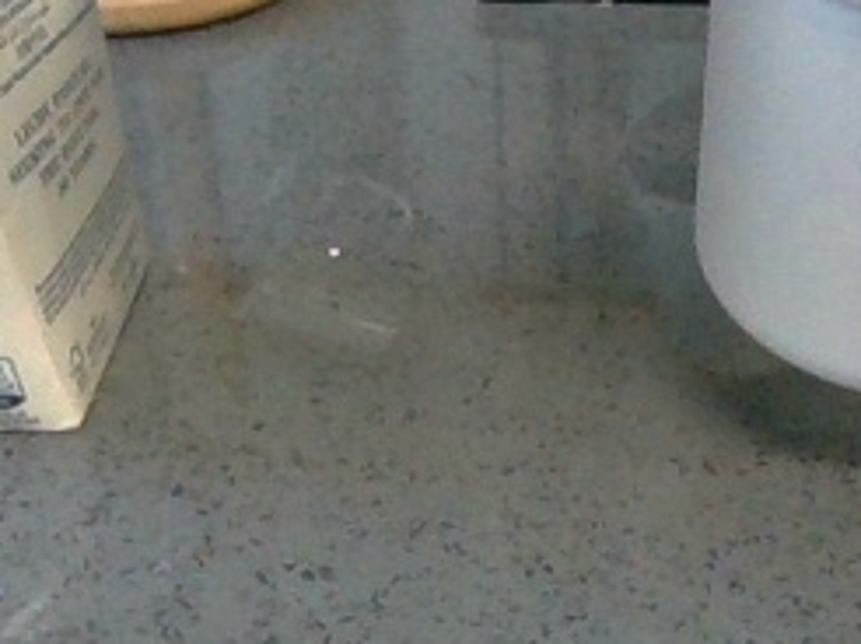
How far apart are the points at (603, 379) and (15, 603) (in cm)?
13.5
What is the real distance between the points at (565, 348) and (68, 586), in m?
0.12
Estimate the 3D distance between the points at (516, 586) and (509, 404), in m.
0.06
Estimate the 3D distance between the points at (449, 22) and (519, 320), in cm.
19.3
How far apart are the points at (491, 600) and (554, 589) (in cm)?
1.2
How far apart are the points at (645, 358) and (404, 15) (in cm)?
23.4
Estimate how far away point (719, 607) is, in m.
0.26
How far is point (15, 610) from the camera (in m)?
0.26
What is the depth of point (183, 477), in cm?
28.9
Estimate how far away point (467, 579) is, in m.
0.26
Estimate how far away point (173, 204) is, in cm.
39.0
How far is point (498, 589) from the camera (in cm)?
26.0
